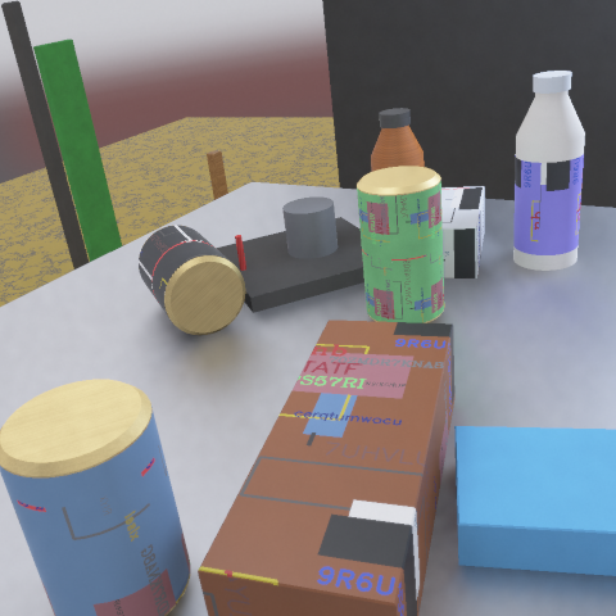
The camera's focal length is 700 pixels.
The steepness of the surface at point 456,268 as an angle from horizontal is 90°.
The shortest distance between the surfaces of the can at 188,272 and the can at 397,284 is 10.4 centimeters.
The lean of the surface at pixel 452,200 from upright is 90°.
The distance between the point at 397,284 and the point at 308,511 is 28.3 centimeters.
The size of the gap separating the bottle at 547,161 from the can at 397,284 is 10.4 centimeters.
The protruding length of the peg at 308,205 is 4.8 centimeters.
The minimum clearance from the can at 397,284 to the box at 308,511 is 9.6 centimeters.
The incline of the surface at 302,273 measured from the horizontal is 0°.
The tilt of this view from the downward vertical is 64°.
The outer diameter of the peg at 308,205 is 5.2 centimeters.
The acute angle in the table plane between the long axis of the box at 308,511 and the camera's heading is 19°.
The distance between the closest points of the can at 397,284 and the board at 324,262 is 4.4 centimeters.
